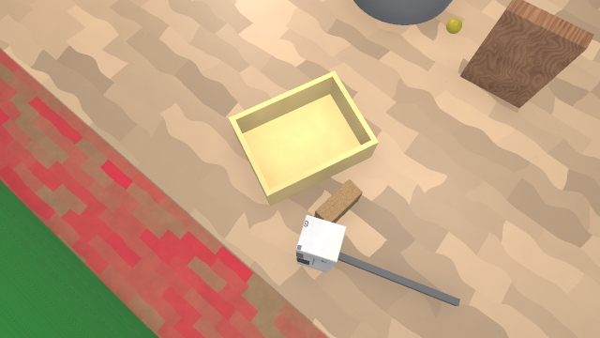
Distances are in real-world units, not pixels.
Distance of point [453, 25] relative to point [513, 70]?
14.5 cm
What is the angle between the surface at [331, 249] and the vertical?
90 deg
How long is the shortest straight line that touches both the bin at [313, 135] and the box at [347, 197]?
2.8 cm
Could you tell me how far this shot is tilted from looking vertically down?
19 deg
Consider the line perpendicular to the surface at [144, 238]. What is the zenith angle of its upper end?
0 deg
